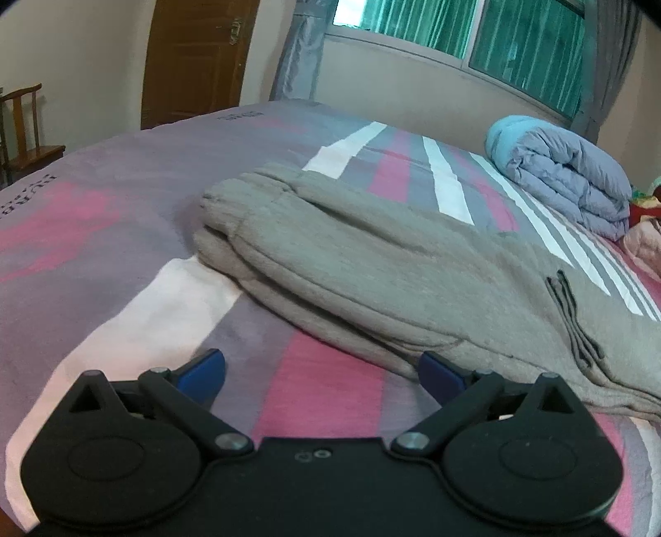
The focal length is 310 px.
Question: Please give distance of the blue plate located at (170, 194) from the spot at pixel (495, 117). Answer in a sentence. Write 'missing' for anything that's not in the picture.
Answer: missing

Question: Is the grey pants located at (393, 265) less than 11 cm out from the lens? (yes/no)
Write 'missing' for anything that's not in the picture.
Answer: No.

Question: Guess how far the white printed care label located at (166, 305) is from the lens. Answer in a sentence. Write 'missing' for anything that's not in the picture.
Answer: missing

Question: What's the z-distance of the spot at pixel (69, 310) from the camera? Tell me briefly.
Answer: Around 14.1 cm.

